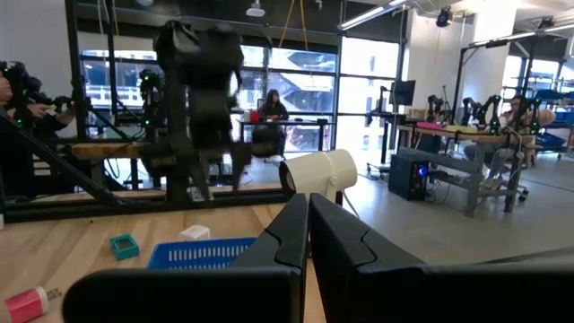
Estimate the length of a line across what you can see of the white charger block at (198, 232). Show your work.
Physical span ≈ 5.1 cm
Edge pixels: (180, 232), (209, 232)
Apparent span = 209 - 180 = 29 px
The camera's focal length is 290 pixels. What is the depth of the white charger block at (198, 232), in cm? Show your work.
Distance = focal length · physical span / apparent span = 290 · 5.1 / 29 = 51.0 cm
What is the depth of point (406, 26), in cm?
452.0
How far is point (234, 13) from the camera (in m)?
3.987
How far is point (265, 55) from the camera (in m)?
4.270
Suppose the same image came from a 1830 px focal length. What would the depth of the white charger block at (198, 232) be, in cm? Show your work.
Distance = focal length · physical span / apparent span = 1830 · 5.1 / 29 = 321.8 cm
